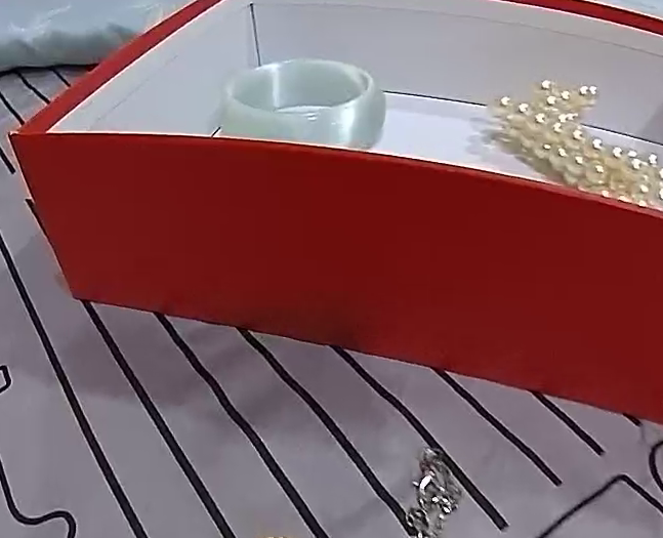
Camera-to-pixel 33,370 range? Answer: The camera is 7.1in from pixel 33,370.
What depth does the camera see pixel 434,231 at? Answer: I'd say 5.8in.
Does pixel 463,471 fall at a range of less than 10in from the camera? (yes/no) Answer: Yes.
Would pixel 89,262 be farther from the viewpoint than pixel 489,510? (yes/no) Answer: Yes.
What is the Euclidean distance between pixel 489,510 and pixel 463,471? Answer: Roughly 0.5in in a straight line.
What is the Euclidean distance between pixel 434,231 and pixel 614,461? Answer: That's roughly 3.0in.
